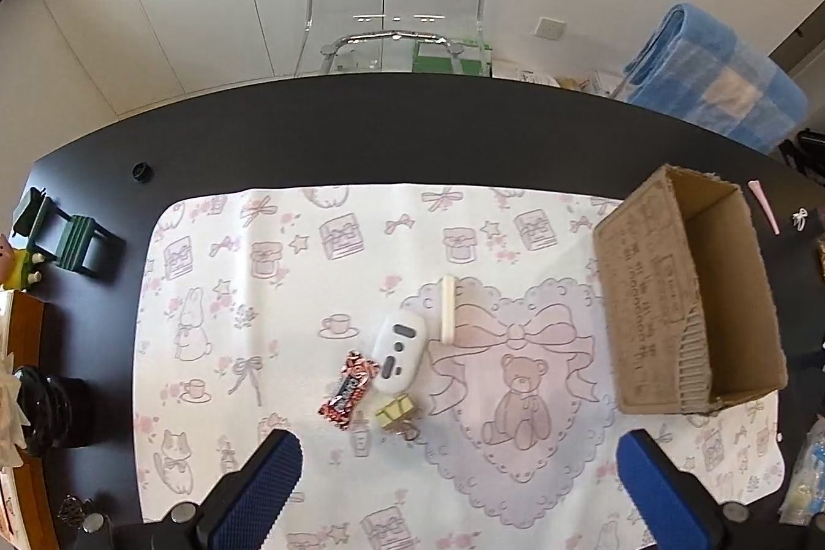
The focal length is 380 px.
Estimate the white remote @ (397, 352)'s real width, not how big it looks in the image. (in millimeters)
About 39 mm, judging by the image.

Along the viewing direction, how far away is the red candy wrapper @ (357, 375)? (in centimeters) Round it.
I'd say 30 cm.

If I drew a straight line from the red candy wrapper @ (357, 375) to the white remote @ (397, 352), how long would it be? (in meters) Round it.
About 0.04 m, straight-line.

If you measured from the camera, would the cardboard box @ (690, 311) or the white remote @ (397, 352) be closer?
Going with the cardboard box.

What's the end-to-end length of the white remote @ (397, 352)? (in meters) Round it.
About 0.07 m.

